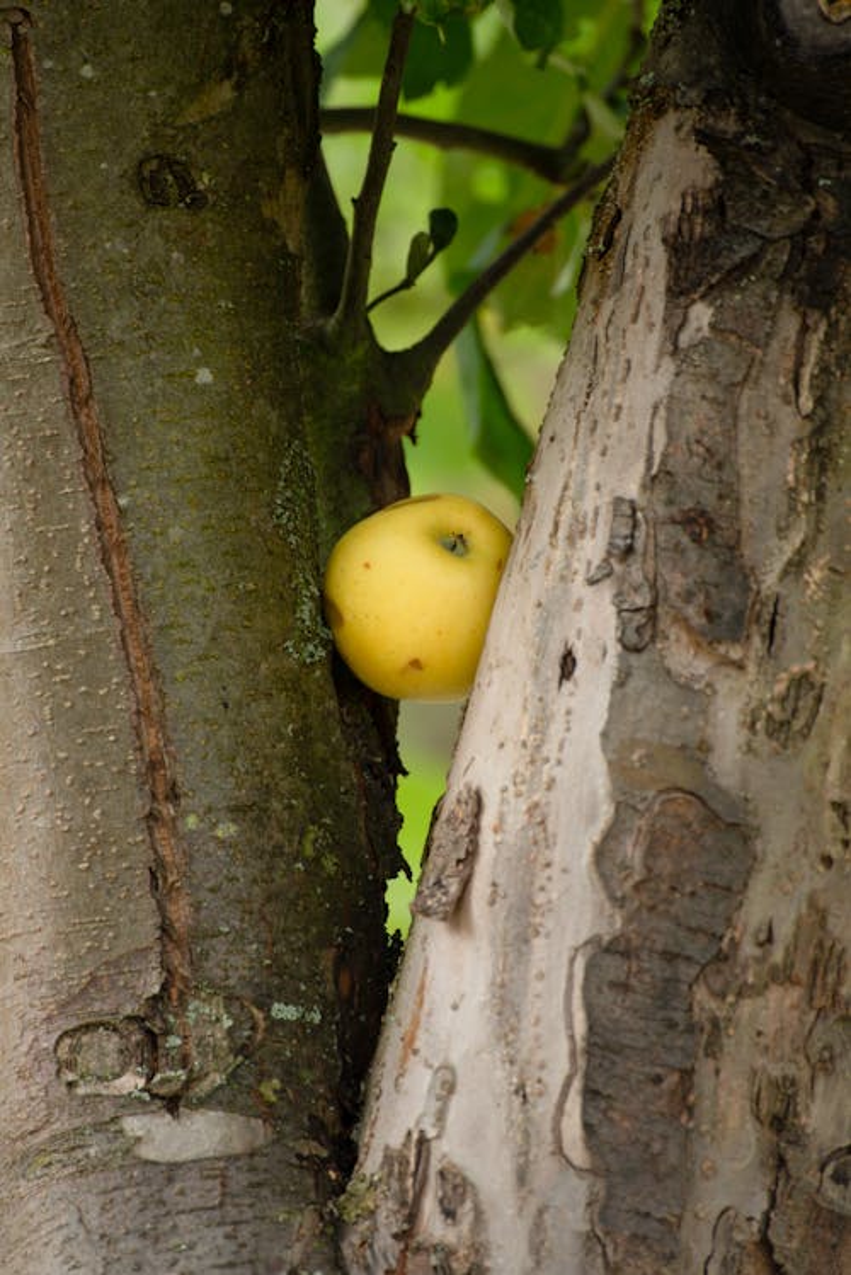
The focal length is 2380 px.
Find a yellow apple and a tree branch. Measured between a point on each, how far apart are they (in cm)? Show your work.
Yellow apple: at (416, 594), depth: about 77.1 cm
Tree branch: at (373, 174), depth: about 82.5 cm
Offset in the image plane: about 14.7 cm
Depth offset = 82.5 - 77.1 = 5.4 cm
Distance = sqrt(offset in the image plane^2 + depth offset^2) = sqrt(14.7^2 + 5.4^2) = 15.7 cm
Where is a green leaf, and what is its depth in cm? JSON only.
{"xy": [491, 414], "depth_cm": 110.2}
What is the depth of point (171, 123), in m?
0.765
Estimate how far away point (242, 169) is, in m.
0.780
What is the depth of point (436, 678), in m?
0.780
